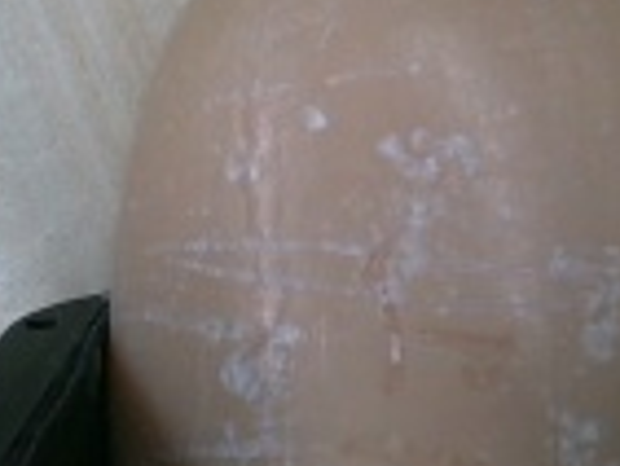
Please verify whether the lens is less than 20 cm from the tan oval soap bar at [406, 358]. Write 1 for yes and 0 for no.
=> 1
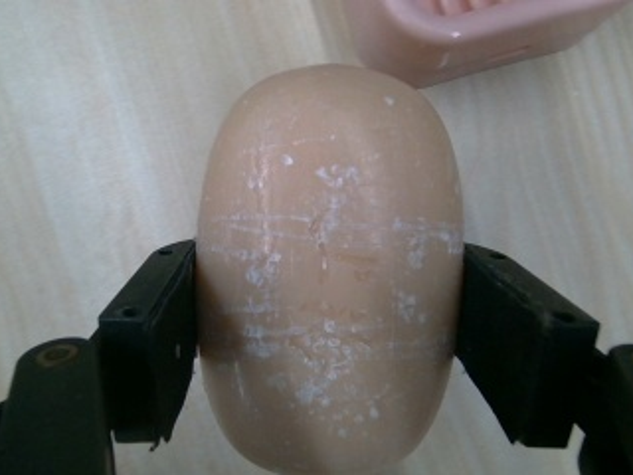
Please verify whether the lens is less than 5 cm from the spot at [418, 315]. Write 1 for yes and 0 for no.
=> 0
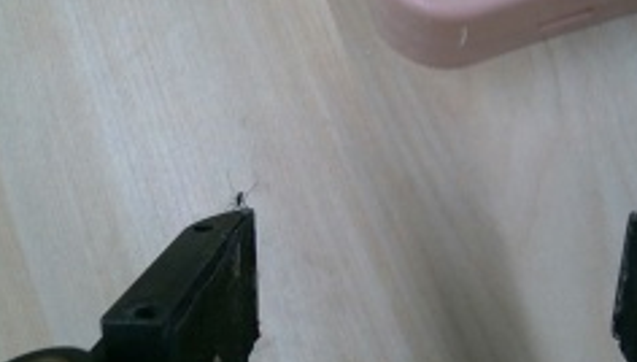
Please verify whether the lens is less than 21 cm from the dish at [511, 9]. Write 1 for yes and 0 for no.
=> 1
